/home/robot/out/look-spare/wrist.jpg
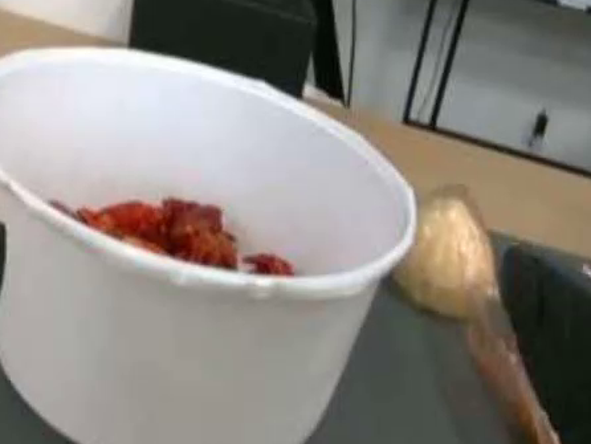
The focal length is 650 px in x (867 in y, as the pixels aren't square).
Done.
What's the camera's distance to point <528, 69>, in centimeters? 310.6
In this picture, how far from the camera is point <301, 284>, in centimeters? 24.1
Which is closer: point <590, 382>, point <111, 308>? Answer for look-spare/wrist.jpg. point <590, 382>
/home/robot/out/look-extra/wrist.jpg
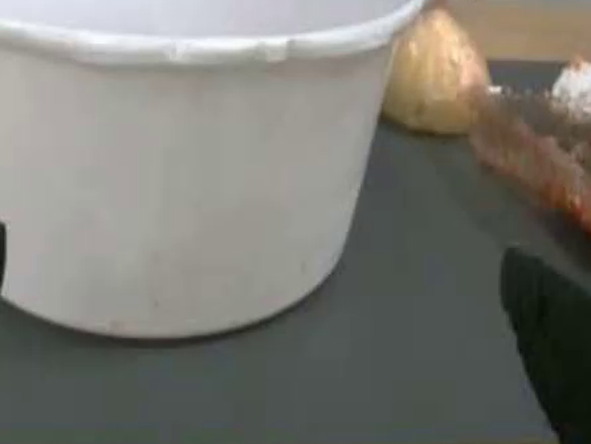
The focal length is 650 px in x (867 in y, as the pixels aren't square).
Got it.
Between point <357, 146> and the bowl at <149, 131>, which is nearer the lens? bowl at <149, 131>
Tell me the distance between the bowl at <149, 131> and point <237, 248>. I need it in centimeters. 5.2
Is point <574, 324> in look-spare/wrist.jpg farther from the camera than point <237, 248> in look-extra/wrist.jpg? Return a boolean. false
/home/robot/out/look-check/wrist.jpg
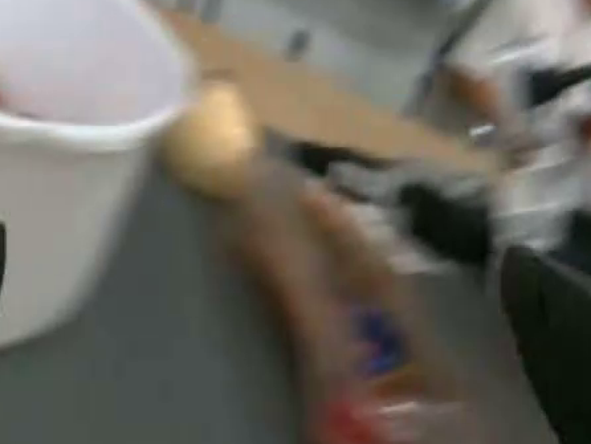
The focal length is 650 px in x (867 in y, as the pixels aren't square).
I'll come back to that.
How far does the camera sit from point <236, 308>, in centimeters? 40.2
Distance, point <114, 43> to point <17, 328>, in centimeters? 12.0
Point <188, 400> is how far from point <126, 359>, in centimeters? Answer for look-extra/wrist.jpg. 2.9
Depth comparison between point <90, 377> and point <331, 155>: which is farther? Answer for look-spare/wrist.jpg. point <331, 155>
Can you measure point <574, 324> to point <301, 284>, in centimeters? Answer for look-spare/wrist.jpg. 13.9
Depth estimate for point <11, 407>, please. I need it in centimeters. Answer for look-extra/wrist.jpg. 20.8
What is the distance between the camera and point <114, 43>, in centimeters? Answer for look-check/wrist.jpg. 32.0
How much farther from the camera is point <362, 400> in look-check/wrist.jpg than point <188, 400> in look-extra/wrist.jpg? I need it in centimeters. 11.2
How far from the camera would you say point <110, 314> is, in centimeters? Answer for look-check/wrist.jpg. 32.8
